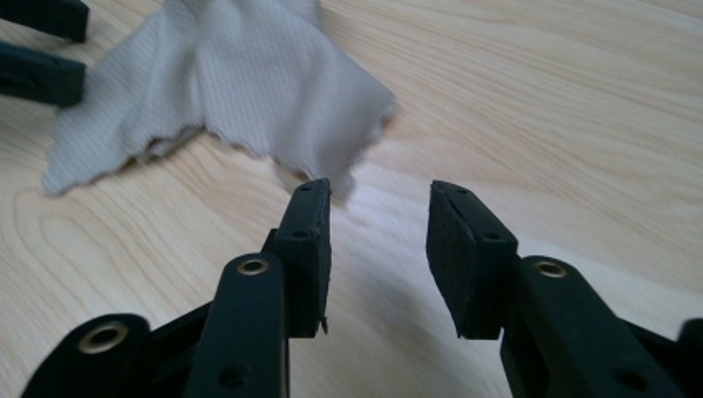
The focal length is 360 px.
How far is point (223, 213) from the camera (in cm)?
14.7
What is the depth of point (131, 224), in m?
0.15
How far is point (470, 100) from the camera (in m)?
0.17
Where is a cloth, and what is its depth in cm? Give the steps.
Pixel: (231, 67)
Edge pixels: (83, 97), (391, 95)
Size in pixels = √((391 − 83)² + (97 − 95)²) = 308 px
Actual size ≈ 15.4 cm
Distance from the camera = focal length × actual size / size in pixels = 360 × 15.4 / 308 = 18.0 cm
